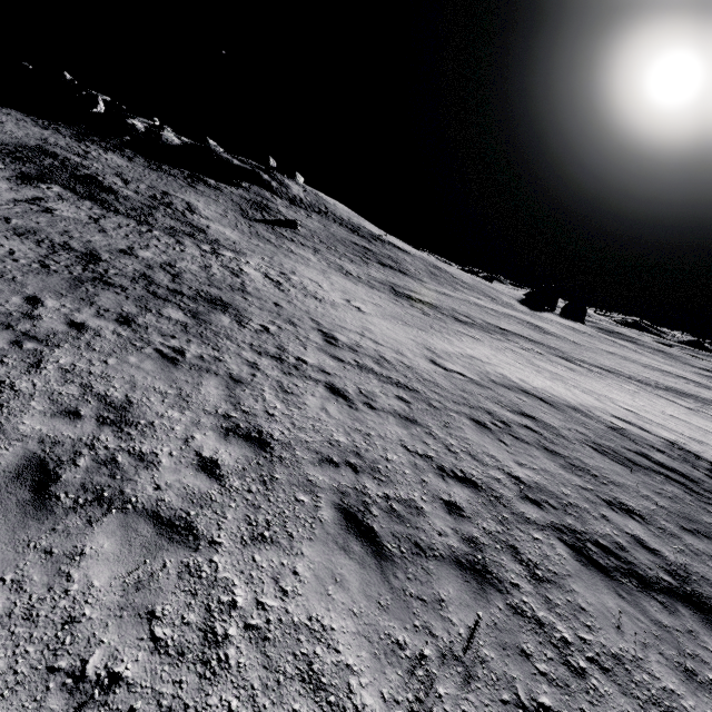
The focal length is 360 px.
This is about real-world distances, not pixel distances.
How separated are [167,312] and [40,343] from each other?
156 inches

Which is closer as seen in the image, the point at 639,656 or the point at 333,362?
the point at 639,656

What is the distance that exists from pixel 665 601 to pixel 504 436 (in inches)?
173

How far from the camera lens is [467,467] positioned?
7.50 metres

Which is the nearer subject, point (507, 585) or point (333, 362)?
point (507, 585)

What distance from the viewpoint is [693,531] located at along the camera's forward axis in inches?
315

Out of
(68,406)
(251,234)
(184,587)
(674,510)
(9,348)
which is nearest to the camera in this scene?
(184,587)

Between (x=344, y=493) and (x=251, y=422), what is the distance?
7.38 ft

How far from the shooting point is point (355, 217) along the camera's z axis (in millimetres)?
76062

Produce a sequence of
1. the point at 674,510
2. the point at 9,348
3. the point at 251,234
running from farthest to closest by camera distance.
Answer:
the point at 251,234
the point at 674,510
the point at 9,348

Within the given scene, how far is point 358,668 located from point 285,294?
53.5ft

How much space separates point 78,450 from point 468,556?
573 cm

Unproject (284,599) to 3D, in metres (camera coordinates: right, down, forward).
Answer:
(-0.78, 2.65, 3.88)

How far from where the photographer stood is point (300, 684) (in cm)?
322

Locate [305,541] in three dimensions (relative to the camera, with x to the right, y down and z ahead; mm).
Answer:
(-662, 2421, 4652)

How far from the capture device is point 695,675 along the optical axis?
15.1 feet

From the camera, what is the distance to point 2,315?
775 centimetres

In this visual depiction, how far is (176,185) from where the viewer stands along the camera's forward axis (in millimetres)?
39062

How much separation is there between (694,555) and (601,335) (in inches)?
2749

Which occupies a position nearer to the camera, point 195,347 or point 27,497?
point 27,497

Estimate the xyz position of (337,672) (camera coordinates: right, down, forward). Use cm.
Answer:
(-18, 302, 340)

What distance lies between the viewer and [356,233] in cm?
6122

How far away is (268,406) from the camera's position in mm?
7422
